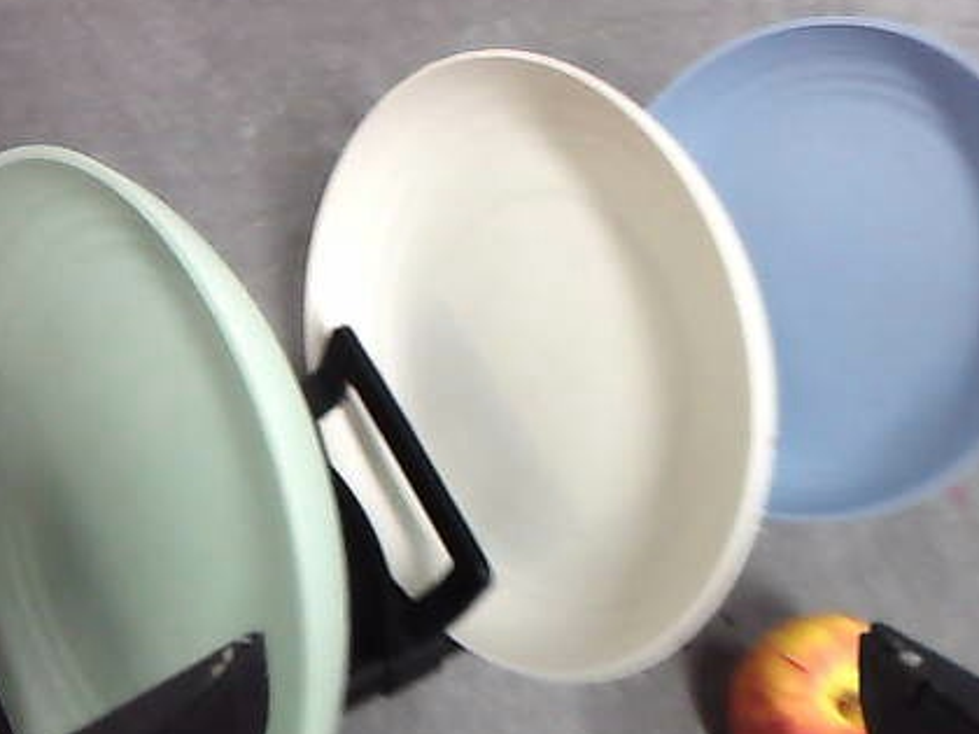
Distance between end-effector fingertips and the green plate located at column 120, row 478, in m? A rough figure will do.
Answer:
About 0.19 m from the green plate located at column 120, row 478.
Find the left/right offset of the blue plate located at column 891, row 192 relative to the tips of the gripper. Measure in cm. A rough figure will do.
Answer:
Best guess: 13 cm to the right.
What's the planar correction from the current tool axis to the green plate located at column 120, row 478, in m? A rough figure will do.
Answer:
In the gripper frame, pointing the fingers straight at the green plate located at column 120, row 478 calls for a shift of 0.12 m to the left and 0.03 m down.
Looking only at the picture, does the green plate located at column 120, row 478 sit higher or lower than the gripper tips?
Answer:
In the picture, the green plate located at column 120, row 478 appears higher than the gripper tips.
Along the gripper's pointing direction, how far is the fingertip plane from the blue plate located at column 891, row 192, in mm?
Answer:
Still 328 mm.
